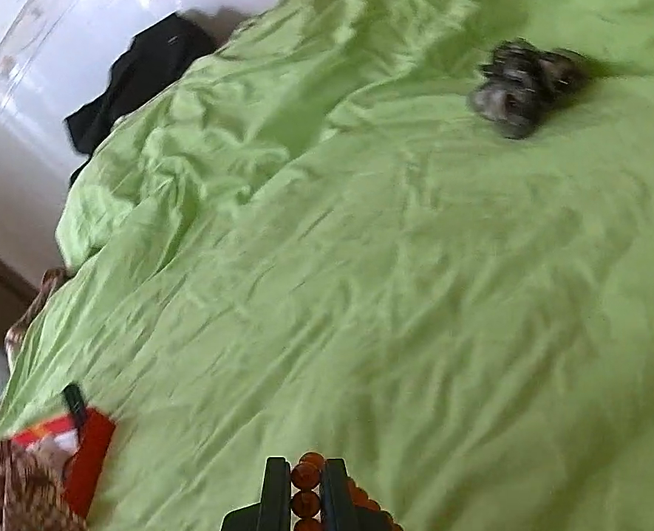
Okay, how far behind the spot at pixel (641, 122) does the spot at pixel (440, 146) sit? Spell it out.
Five inches

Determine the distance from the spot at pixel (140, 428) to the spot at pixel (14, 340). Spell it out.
Twenty-four inches

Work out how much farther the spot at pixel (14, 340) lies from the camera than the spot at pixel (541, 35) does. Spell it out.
Fifteen inches

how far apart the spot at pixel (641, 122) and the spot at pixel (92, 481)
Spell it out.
Twenty-one inches

